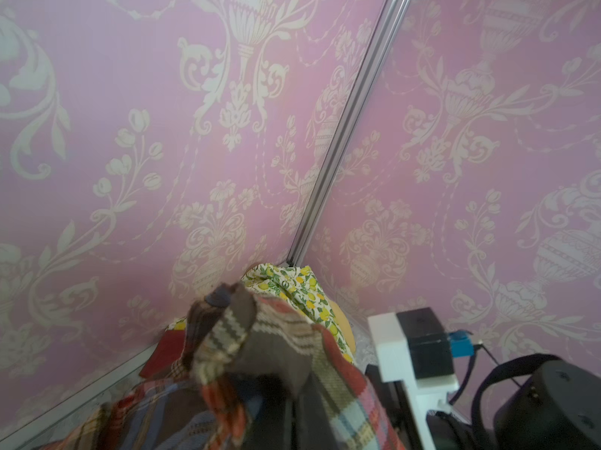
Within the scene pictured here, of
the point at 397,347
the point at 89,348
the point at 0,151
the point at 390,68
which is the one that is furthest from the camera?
the point at 390,68

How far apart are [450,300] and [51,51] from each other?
2.410 feet

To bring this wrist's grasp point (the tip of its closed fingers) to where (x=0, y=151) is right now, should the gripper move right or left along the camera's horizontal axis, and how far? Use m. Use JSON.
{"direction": "left", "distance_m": 0.246}

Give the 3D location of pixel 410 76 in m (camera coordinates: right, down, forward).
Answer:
(0.225, -0.287, 0.519)

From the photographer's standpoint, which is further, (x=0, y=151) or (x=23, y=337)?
(x=23, y=337)

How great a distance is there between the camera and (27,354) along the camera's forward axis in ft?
1.03

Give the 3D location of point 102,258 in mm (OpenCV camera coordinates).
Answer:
(-258, 41, 324)

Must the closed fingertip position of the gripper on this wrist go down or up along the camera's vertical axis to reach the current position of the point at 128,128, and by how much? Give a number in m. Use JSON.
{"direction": "up", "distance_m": 0.147}

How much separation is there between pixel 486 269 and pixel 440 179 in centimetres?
19.9

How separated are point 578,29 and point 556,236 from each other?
0.30 metres

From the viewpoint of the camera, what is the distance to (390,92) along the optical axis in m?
0.55

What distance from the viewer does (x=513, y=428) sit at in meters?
0.17

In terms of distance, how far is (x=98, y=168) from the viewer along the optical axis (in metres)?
0.27

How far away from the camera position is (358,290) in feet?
2.40

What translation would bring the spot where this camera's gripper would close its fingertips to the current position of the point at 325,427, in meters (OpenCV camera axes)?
(0.009, -0.004, -0.033)

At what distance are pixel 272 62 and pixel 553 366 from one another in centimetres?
41.7

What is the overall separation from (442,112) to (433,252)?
282 millimetres

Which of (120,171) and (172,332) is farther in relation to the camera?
(172,332)

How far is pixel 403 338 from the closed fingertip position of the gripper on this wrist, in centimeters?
9.0

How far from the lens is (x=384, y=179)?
1.982 ft

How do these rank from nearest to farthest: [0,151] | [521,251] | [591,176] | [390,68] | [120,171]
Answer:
1. [0,151]
2. [120,171]
3. [591,176]
4. [521,251]
5. [390,68]

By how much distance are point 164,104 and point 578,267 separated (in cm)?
69.0

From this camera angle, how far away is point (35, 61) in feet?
0.63

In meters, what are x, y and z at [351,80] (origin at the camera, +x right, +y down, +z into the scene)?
(0.109, -0.294, 0.543)

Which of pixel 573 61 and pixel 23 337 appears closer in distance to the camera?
pixel 23 337

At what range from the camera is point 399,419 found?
0.622 ft

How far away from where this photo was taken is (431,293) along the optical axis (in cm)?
61.5
